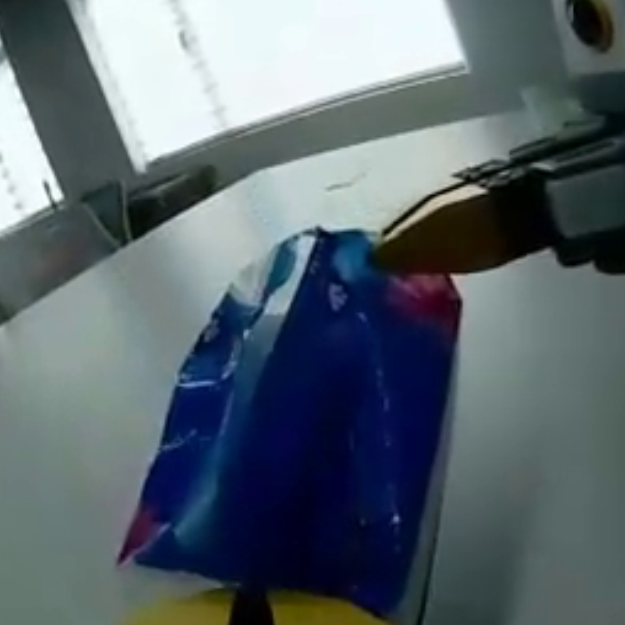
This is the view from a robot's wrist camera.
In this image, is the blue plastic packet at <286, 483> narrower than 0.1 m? yes
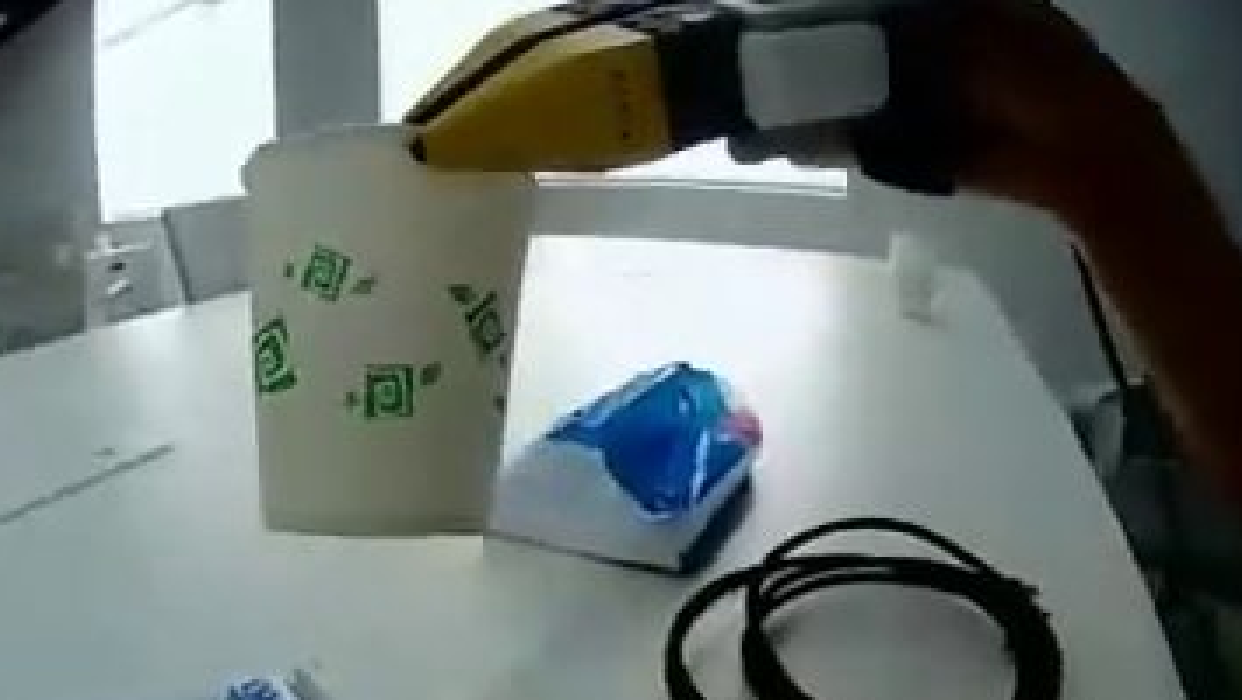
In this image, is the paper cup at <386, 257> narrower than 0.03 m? no
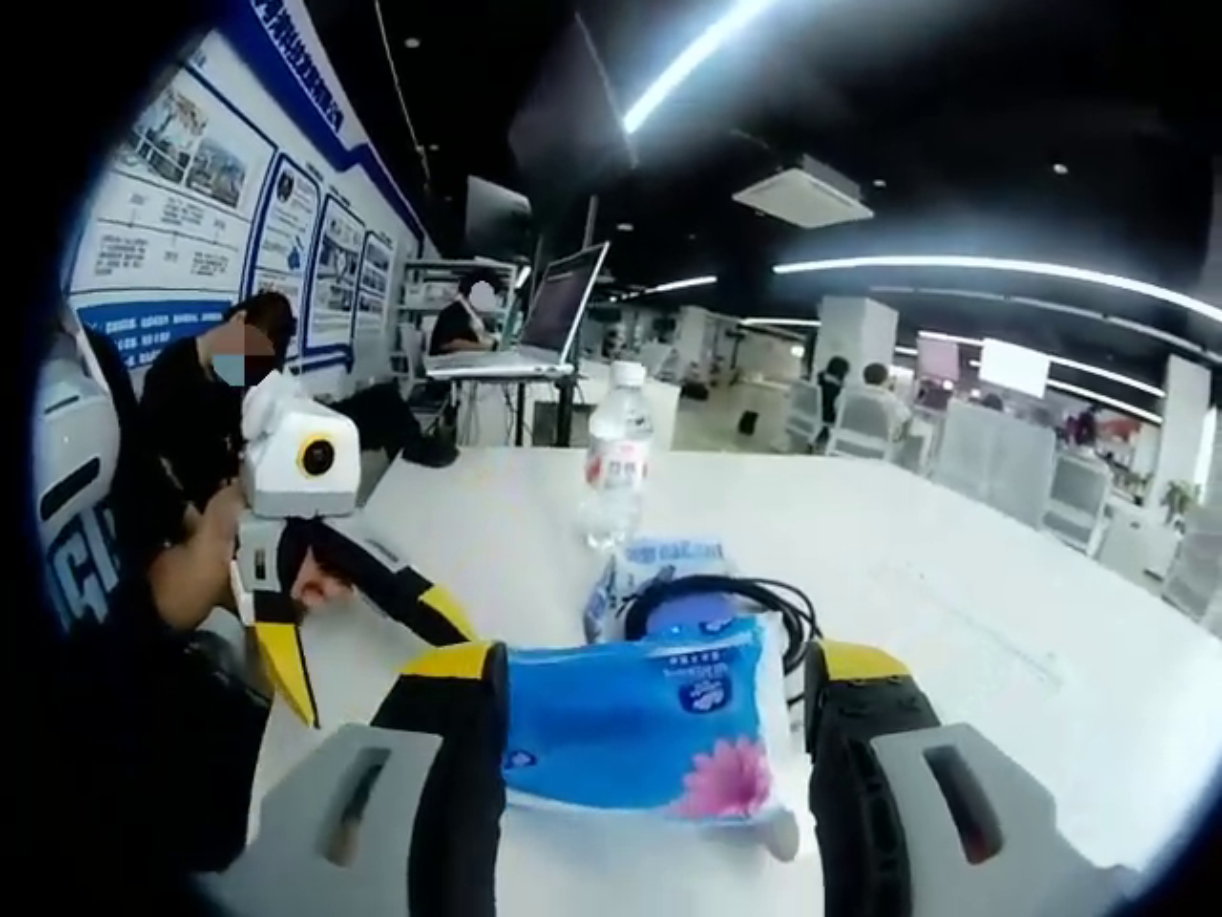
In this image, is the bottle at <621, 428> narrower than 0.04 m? no
